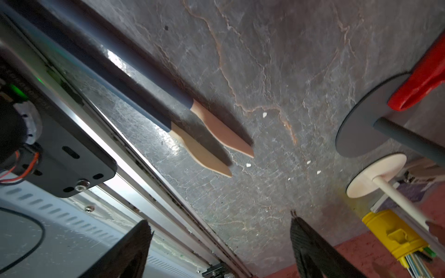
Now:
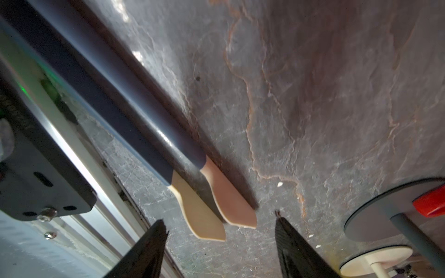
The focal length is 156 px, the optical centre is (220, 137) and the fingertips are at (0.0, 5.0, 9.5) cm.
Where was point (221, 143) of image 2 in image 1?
[203, 85]
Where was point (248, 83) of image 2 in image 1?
[208, 22]
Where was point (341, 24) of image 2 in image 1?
out of view
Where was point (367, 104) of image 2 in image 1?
[314, 14]
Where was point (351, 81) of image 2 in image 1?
out of view
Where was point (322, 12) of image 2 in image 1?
out of view
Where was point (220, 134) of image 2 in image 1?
[200, 77]
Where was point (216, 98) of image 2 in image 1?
[186, 42]
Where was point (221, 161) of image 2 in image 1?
[208, 104]
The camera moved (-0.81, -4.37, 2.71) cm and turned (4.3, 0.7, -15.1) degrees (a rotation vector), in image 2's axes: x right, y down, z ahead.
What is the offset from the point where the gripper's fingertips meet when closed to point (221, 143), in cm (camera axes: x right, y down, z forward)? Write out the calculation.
Same point in image 1: (203, 85)
Lens distortion: small, but non-square pixels can throw off triangulation
Depth ≈ 12.9 cm
Right of the camera = (x - centre x) · depth / focal length = (221 - 220) · 12.9 / 156 = 0.1 cm
Down from the camera = (y - centre y) · depth / focal length = (143 - 137) · 12.9 / 156 = 0.5 cm
Offset = (right, down, depth) - fingertips = (0.1, 0.5, 12.9) - (0.0, 5.0, 9.5) = (0.1, -4.5, 3.4) cm
Between the fingers? no
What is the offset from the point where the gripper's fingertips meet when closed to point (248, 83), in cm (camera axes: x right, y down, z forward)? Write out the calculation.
Same point in image 1: (208, 22)
Lens distortion: small
Corrected for the turn = (208, 22) rotated by (-4.3, -0.7, 15.1) degrees = (234, 40)
Disparity in y = 40 - 83 = -43 px
Pixels from centre = 40 - 137 = -97 px
Depth = (focal length · move down - pixels from centre · move ahead) / disparity = (156 · (-4.37) - (-97) · 2.71) / (-43) = (-681.72 - (-262.87)) / (-43) = -418.85 / (-43) = 9.7 cm
Right of the camera ≈ 1.7 cm
Down from the camera ≈ -3.1 cm
Offset = (right, down, depth) - fingertips = (1.7, -3.1, 9.7) - (0.0, 5.0, 9.5) = (1.7, -8.1, 0.2) cm
Between the fingers? no
